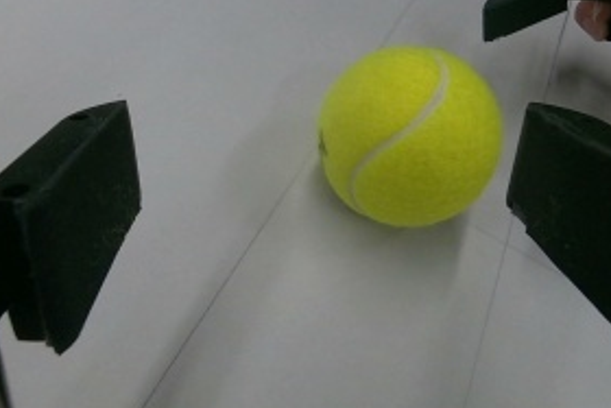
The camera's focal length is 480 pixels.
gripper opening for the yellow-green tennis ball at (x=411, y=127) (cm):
6.0
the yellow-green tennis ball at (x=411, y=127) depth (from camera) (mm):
148
